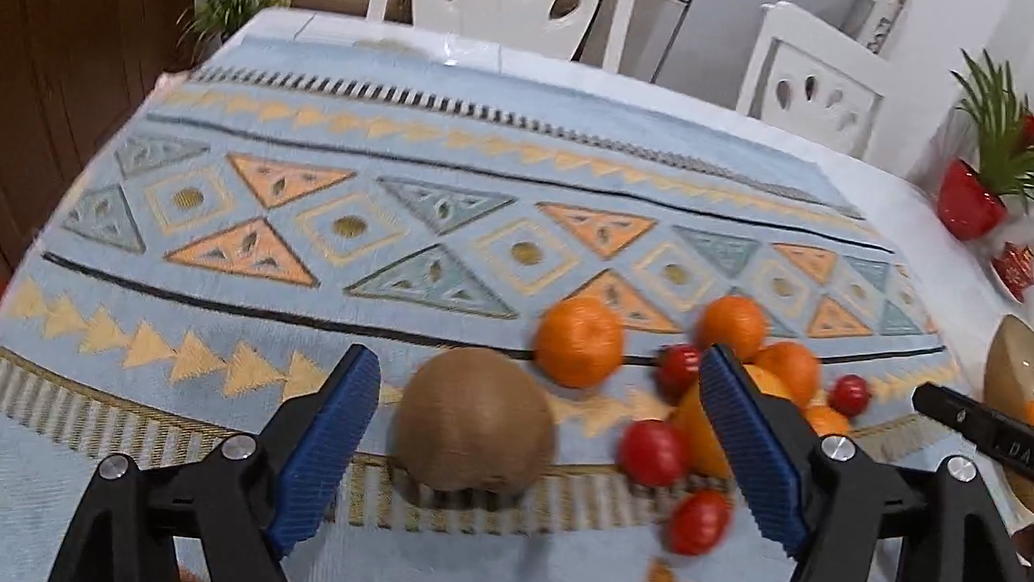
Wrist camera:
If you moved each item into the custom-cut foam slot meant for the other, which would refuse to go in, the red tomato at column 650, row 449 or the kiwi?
The kiwi.
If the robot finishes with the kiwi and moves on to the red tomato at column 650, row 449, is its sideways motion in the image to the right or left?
Right.
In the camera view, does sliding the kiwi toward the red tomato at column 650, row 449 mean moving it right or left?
Right.
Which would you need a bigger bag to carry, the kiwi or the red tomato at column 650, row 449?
The kiwi.
